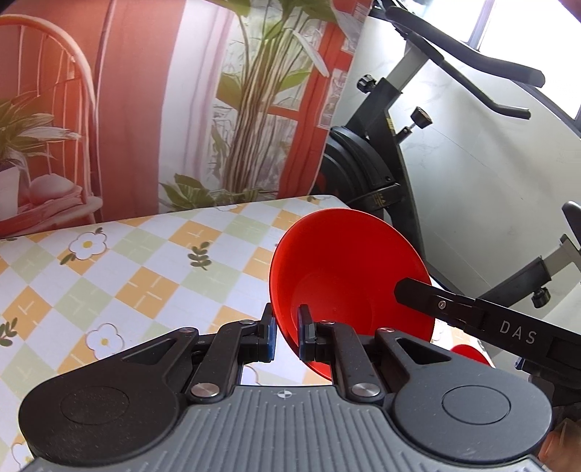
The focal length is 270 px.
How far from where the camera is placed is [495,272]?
74.2 centimetres

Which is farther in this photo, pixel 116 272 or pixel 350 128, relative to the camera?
pixel 350 128

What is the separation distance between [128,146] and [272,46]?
301 millimetres

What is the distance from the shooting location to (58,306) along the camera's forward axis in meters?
0.209

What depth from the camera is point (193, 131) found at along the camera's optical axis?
17.11 inches

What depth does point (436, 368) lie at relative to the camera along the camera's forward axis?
0.203 feet

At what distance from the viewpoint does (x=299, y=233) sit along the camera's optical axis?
172mm

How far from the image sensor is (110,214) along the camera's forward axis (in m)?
0.426

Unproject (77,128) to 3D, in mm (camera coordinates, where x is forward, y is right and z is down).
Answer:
(290, -315, -165)

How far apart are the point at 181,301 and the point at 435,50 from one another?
696mm

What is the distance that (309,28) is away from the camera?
1.323 feet

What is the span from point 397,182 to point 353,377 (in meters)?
0.662

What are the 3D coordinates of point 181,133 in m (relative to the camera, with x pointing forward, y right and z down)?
(0.425, -0.187, -0.179)

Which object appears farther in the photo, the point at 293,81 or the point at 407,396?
the point at 293,81

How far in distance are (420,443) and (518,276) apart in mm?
666

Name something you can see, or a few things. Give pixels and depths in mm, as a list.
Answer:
- black exercise bike (381, 152): 654 mm
- orange chair (89, 90): 263 mm
- glossy red plastic bowl (349, 268): 200 mm

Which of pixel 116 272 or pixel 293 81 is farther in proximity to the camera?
pixel 293 81

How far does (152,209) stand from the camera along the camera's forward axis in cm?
48.0
